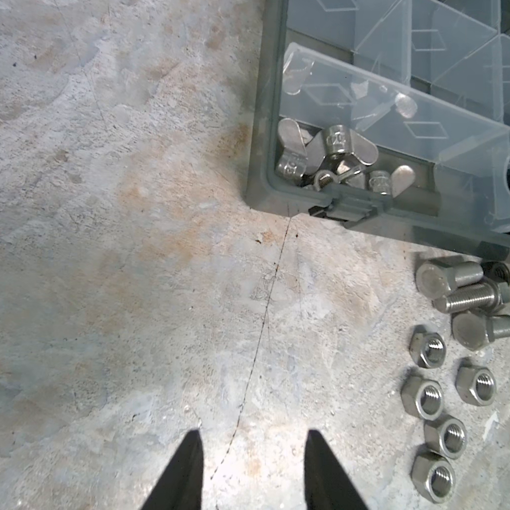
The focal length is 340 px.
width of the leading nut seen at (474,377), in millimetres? 28 millimetres.
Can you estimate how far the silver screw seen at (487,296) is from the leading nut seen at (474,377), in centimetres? 5.3 centimetres.
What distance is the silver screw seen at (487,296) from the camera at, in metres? 0.238 metres.
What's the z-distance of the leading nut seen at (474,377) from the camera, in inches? 9.1 inches.
